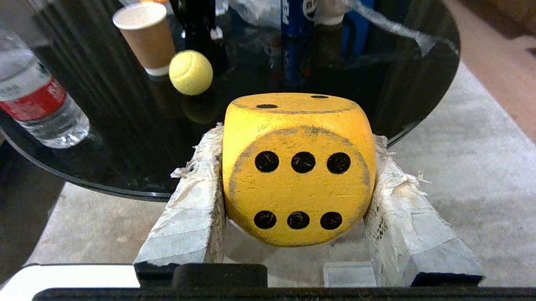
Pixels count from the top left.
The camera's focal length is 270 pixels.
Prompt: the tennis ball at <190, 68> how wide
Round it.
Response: That'd be about 0.06 metres.

